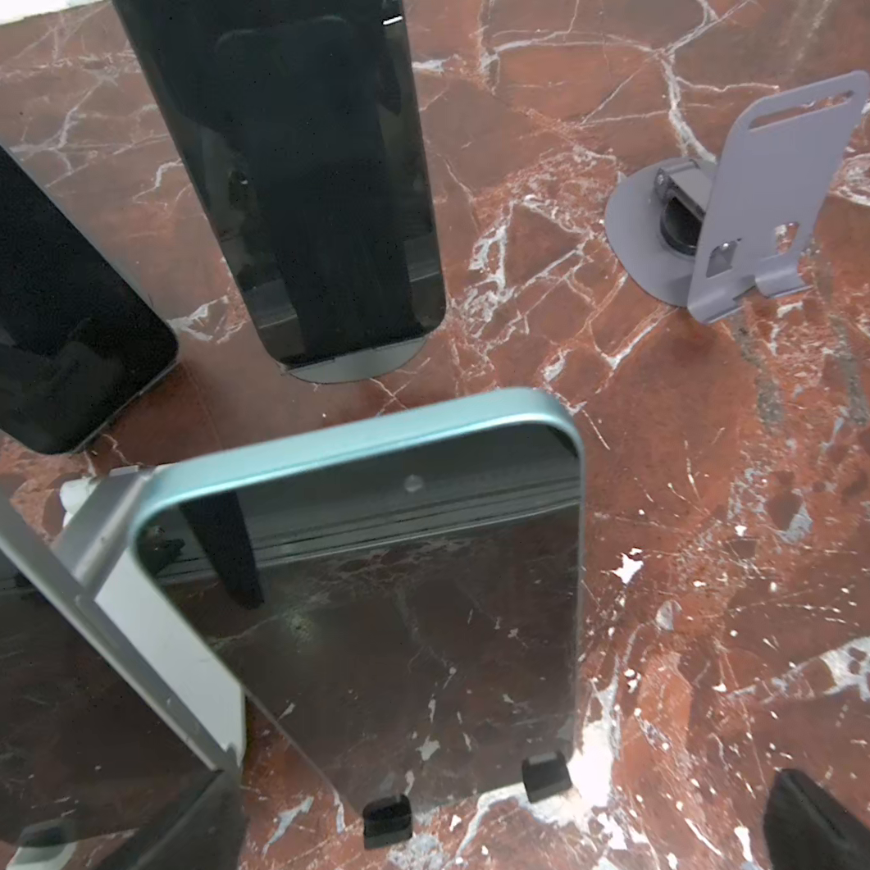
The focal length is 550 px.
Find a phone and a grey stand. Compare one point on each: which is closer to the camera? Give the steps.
Phone: at (280, 84), depth ≈ 15.4 cm
Grey stand: at (706, 227), depth ≈ 22.3 cm
Compare the depths: 15.4 < 22.3
Answer: phone
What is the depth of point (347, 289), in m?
0.201
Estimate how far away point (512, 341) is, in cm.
26.0
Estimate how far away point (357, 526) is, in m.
0.087
